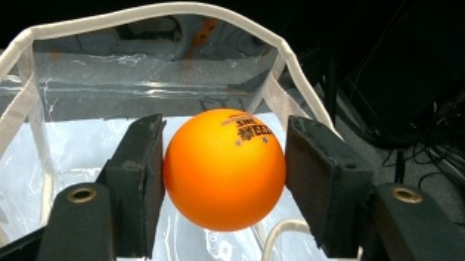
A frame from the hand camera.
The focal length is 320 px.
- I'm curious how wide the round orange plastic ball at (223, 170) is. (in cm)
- 3.3 cm
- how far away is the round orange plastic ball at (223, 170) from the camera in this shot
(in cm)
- 7.7 cm
